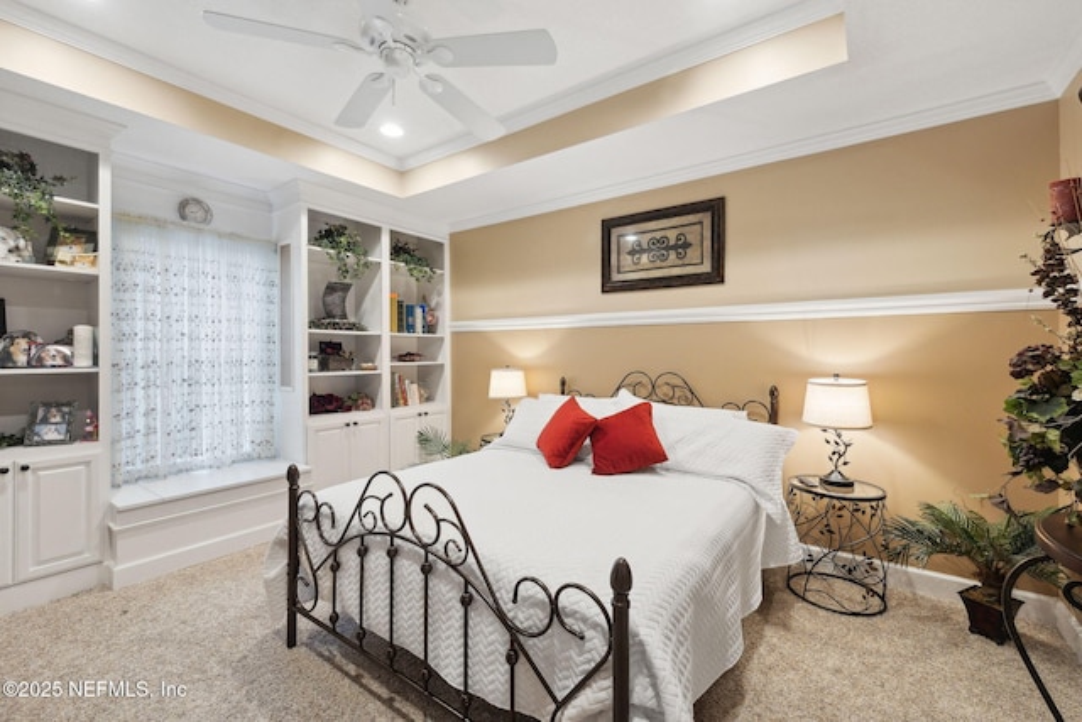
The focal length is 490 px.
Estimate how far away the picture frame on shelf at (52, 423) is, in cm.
272.1
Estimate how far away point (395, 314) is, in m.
4.367
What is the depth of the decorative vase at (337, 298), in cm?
405.1
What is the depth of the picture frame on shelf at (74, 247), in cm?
276.0
